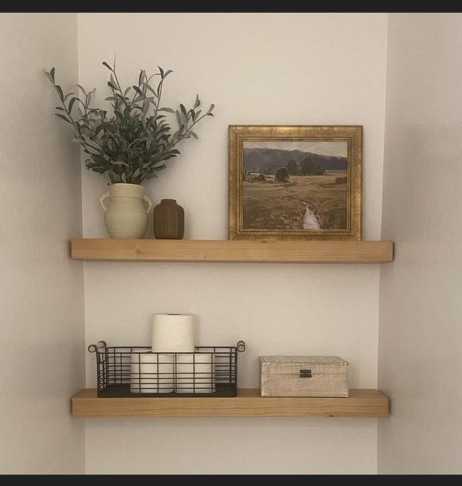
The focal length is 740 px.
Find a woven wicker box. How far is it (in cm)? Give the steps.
Position in the image: (303, 376)
Endpoints: (260, 375), (347, 377)
Size in the image = √((347 - 260)² + (377 - 375)²) = 87 px
Physical size ≈ 22.0 cm
Depth = focal length × physical size / size in the image = 740 × 22.0 / 87 = 187.1 cm
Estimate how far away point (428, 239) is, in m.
1.674
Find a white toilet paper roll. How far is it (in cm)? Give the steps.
Position in the image: (152, 373)
Endpoints: (130, 373), (173, 372)
Size in the image = √((173 - 130)² + (373 - 372)²) = 43 px
Physical size ≈ 11.0 cm
Depth = focal length × physical size / size in the image = 740 × 11.0 / 43 = 189.3 cm
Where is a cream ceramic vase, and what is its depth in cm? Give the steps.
Position in the image: (125, 210)
Endpoints: (122, 183), (128, 238)
Size in the image = √((128 - 122)² + (238 - 183)²) = 55 px
Physical size ≈ 14.0 cm
Depth = focal length × physical size / size in the image = 740 × 14.0 / 55 = 188.4 cm
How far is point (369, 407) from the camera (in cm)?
185.5
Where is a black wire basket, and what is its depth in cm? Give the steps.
Position in the image: (166, 371)
Endpoints: (97, 371), (236, 372)
Size in the image = √((236 - 97)² + (372 - 371)²) = 139 px
Physical size ≈ 35.4 cm
Depth = focal length × physical size / size in the image = 740 × 35.4 / 139 = 188.5 cm
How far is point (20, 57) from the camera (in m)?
1.605
